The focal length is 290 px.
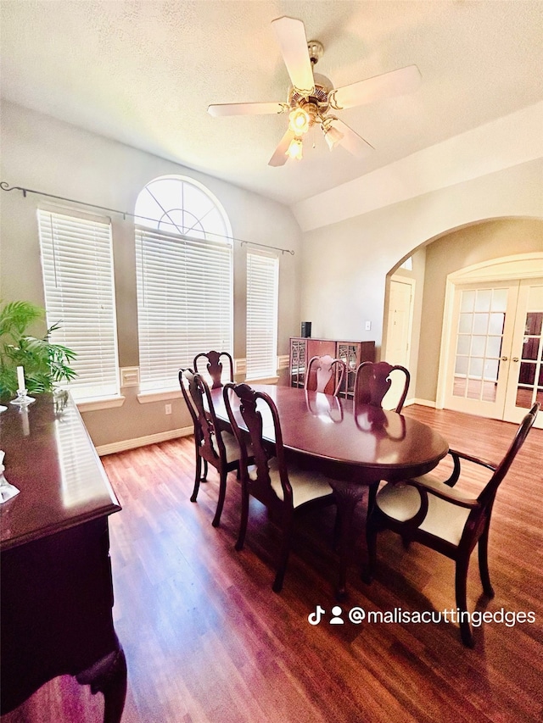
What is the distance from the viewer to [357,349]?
146 inches

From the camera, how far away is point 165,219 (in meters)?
3.35

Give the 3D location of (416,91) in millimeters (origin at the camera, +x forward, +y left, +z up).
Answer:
(2162, -1067, 1991)

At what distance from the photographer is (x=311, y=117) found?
1867mm

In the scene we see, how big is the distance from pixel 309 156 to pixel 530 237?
10.6ft

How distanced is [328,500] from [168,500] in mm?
1370

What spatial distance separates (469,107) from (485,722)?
360cm

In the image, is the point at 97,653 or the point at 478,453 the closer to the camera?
the point at 97,653

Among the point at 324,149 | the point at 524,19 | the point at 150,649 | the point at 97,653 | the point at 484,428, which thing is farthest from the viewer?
the point at 484,428

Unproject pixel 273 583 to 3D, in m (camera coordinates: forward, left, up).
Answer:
(1.57, -0.01, -1.19)

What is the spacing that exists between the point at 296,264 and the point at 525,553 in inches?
161

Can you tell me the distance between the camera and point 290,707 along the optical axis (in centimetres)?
107

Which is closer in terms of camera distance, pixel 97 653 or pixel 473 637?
pixel 97 653

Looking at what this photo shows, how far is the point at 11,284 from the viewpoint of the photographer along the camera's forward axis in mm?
2498

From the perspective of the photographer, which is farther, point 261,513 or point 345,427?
point 261,513

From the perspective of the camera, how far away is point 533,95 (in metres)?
2.16

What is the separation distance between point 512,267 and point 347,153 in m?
2.91

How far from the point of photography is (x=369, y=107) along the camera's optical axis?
7.55 ft

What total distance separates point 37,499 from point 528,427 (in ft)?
5.67

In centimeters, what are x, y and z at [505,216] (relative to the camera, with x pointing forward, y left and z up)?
(275, -219, 136)

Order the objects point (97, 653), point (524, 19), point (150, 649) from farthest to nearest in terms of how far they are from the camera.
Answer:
1. point (524, 19)
2. point (150, 649)
3. point (97, 653)

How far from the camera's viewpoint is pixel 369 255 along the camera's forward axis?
3855mm

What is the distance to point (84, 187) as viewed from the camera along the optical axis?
277 centimetres
